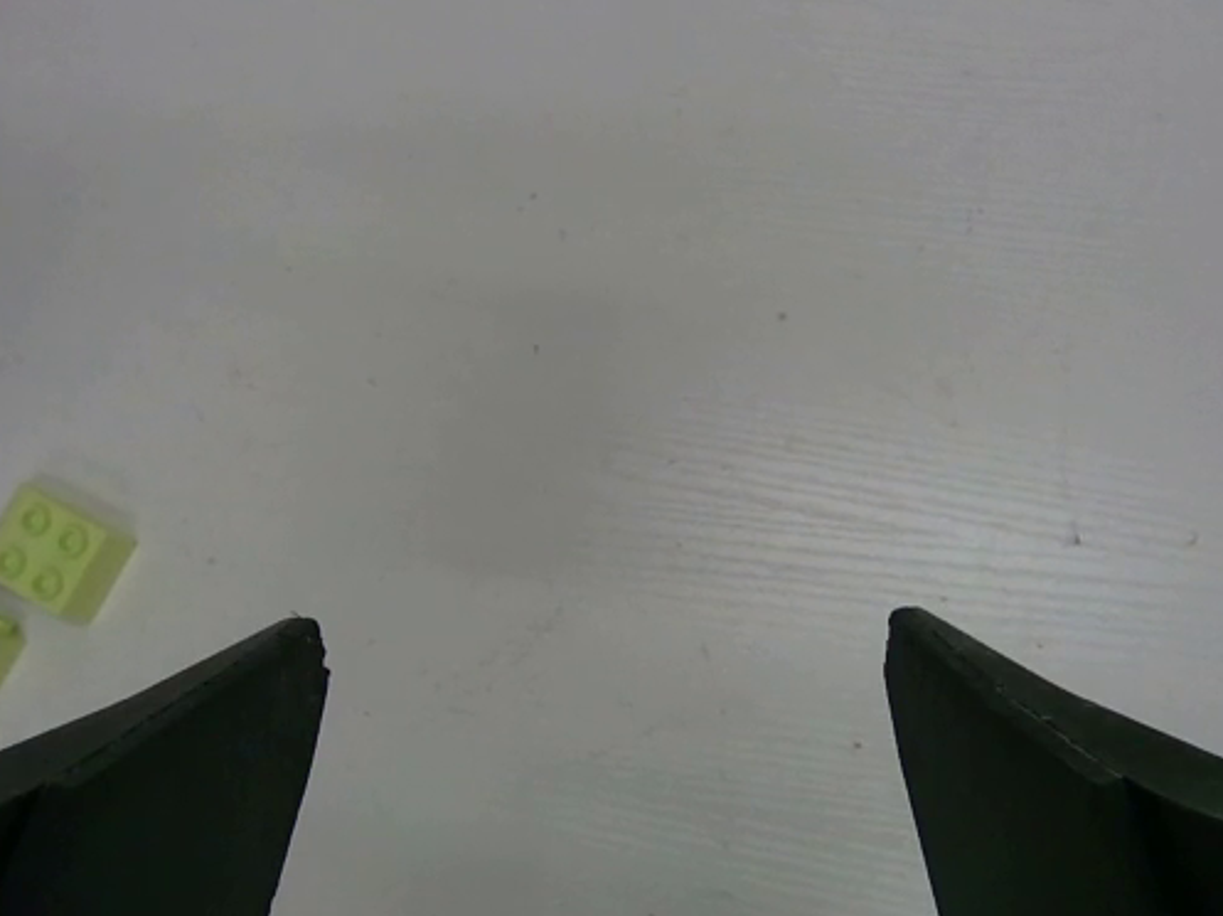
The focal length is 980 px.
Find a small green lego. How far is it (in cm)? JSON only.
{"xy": [60, 557], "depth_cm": 32.3}
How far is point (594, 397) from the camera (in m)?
0.340
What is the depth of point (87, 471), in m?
0.349
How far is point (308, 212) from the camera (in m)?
0.363
